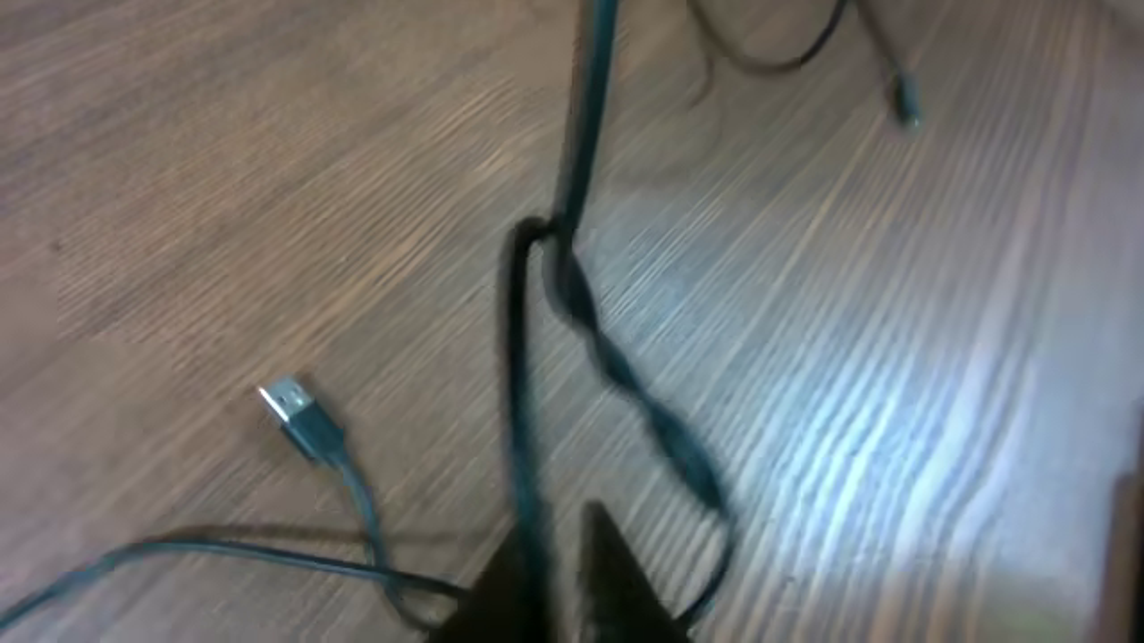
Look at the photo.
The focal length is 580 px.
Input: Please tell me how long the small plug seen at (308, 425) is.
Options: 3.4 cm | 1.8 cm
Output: 3.4 cm
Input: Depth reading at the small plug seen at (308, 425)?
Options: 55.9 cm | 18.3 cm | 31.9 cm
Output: 18.3 cm
